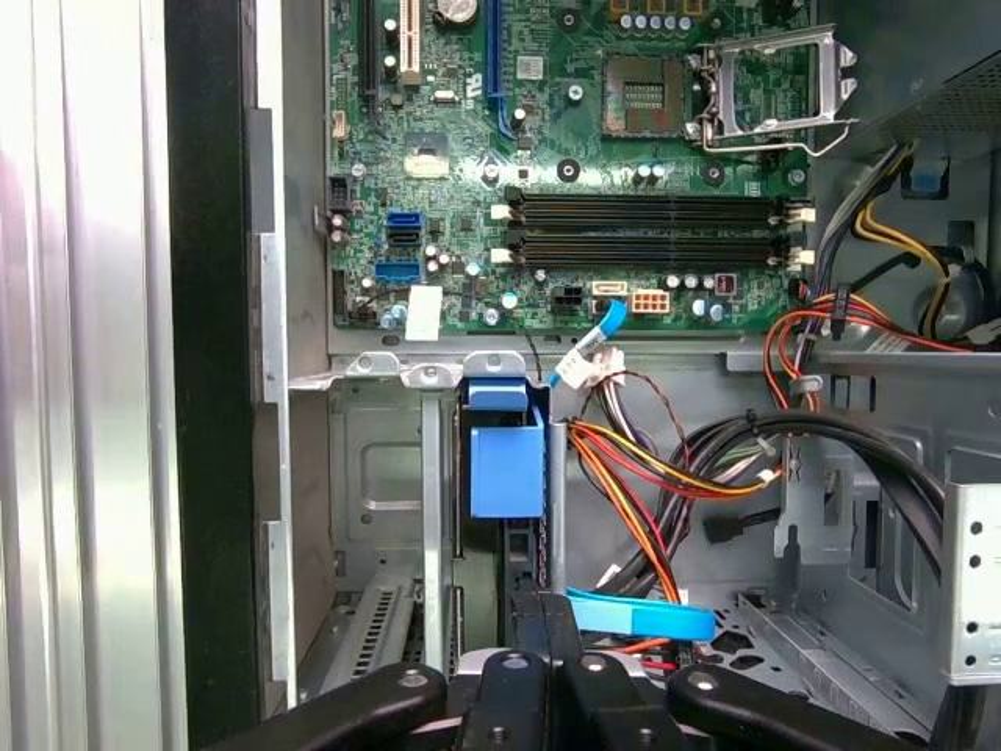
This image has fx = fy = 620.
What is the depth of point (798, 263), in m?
0.308
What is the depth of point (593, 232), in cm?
31.1
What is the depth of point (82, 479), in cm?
15.5
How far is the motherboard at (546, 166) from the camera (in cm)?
31.5
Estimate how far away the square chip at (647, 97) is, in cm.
31.8
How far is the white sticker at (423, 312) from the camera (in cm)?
26.9
